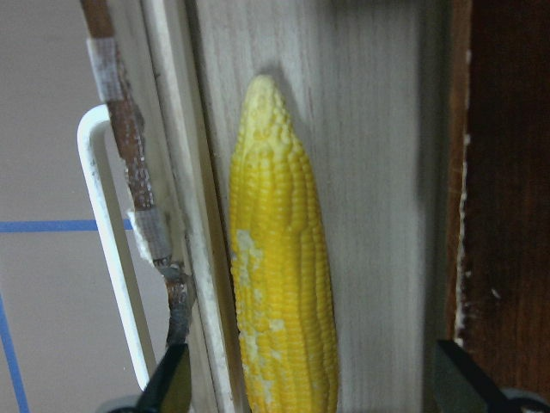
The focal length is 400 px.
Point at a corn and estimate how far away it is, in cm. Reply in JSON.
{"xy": [279, 264], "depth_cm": 17.4}
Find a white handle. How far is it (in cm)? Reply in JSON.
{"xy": [94, 124], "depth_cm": 17.6}
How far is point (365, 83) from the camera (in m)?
0.171
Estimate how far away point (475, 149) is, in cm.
12.8
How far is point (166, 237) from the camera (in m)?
0.157
